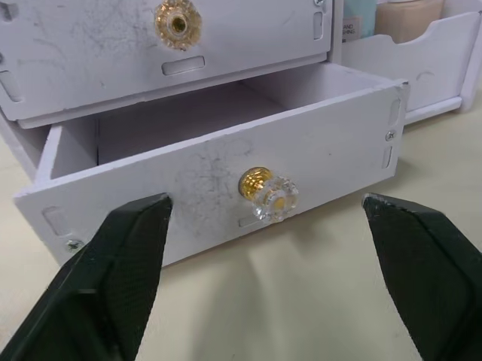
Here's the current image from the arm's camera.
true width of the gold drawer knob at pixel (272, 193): 2.2 centimeters.
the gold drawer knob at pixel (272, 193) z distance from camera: 10.6 centimeters.
